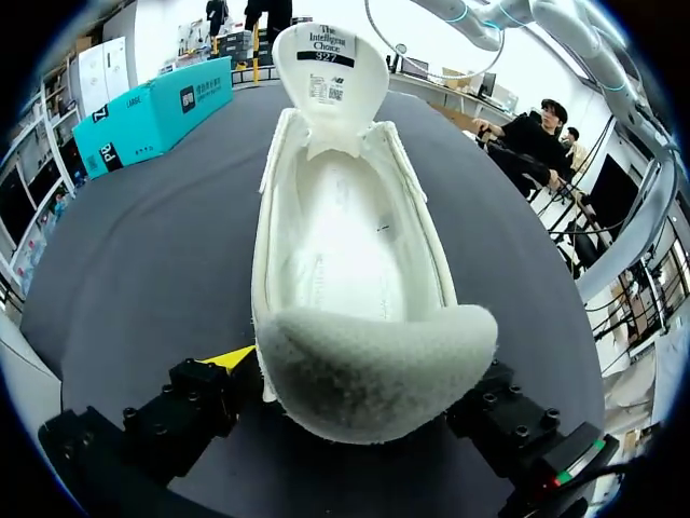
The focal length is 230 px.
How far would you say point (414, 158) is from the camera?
318 mm

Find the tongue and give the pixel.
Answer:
(328, 65)

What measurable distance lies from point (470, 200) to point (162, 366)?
383 millimetres

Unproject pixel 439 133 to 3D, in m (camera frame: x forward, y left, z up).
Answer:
(0.430, -0.223, 0.303)

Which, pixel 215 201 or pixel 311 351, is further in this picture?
pixel 215 201

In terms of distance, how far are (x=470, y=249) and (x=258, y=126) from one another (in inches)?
15.81

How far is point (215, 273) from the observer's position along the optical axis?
16.6cm

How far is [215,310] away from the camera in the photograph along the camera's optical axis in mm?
148

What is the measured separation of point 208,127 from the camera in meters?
0.352

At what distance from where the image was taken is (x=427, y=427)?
114 millimetres

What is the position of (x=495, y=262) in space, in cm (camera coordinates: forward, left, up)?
(20.8, -16.6, 0.2)

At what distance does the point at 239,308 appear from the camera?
0.499 ft

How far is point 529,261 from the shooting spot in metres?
0.218

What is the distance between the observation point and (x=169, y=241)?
17.8cm

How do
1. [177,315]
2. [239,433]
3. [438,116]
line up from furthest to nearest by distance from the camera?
[438,116] → [177,315] → [239,433]

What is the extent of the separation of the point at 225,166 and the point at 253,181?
0.066 m

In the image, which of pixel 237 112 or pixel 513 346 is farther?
pixel 237 112

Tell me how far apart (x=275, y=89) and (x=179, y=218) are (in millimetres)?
684
